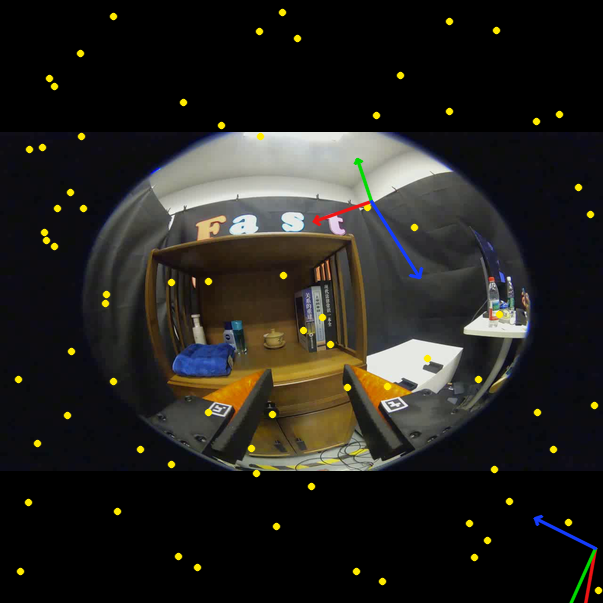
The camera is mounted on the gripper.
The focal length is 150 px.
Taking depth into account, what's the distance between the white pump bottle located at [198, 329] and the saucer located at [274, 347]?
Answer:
0.321 meters
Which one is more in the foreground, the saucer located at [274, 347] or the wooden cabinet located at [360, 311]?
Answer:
The wooden cabinet
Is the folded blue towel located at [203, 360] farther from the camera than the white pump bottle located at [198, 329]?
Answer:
No
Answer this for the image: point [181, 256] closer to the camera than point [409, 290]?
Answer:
Yes
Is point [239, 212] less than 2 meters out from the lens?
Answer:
Yes
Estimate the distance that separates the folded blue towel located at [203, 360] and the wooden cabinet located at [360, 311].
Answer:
0.468 meters
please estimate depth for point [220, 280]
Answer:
0.620 meters
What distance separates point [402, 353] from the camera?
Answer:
0.642 meters
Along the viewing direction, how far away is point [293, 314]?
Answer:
0.715 meters
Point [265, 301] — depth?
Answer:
0.680 meters
